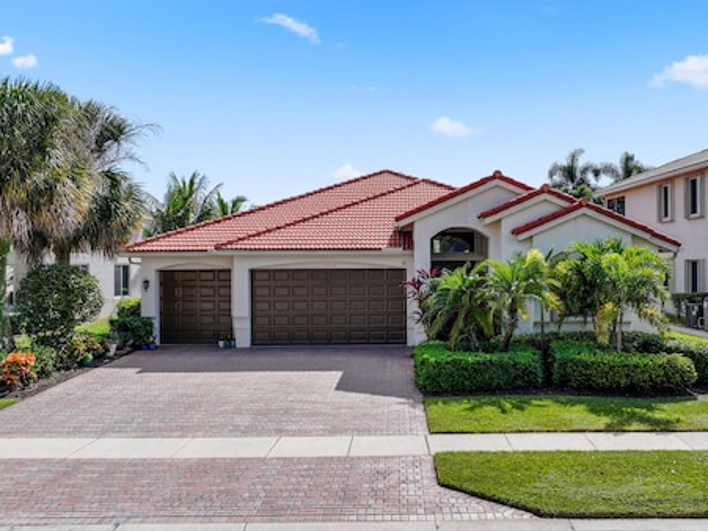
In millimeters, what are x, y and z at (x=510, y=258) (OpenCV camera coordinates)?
(4096, -184, 14779)

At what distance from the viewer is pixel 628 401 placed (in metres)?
10.6

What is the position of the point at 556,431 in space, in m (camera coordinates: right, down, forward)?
(3.22, 2.63, 8.97)

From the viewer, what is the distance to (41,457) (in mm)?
8699

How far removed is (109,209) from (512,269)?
12761 mm

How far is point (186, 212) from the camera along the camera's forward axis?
30.4m

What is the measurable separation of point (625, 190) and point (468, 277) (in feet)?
60.6

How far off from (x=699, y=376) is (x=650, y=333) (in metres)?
2.30

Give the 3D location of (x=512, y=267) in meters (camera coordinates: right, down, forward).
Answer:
(3.47, 0.05, 12.38)

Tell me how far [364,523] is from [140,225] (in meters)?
15.5

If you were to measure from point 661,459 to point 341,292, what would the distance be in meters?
11.9

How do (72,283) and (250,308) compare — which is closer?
(72,283)

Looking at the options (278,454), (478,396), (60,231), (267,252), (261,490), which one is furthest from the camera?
(267,252)

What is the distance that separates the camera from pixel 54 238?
1765 cm

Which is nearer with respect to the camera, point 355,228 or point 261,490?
point 261,490

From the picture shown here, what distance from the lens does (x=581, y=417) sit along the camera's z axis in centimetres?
961

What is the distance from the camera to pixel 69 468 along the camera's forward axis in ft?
26.9

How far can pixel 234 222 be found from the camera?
2114 cm

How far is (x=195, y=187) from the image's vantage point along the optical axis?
3112cm

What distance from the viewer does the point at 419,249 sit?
16.9 m

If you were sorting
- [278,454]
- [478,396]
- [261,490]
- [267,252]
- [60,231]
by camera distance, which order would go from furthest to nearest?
[267,252], [60,231], [478,396], [278,454], [261,490]

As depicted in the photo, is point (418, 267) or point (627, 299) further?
point (418, 267)

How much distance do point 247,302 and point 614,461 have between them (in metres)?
12.8
